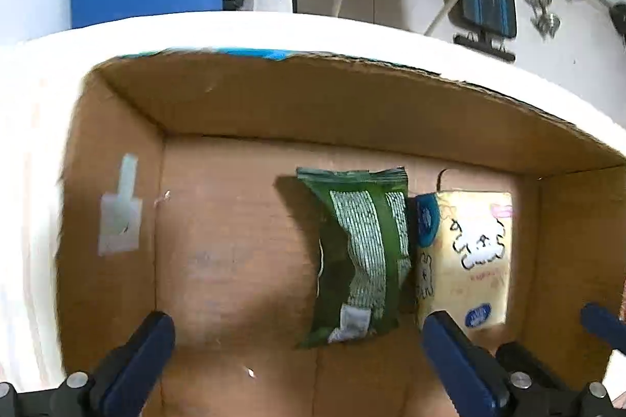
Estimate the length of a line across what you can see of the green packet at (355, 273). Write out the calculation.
Real span ≈ 10.6 cm
Edges: (352, 170), (357, 339)
Apparent span = √((357 - 352)² + (339 - 170)²) = 169 px
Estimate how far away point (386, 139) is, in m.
0.19
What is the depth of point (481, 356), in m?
0.07
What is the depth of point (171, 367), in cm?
21.1
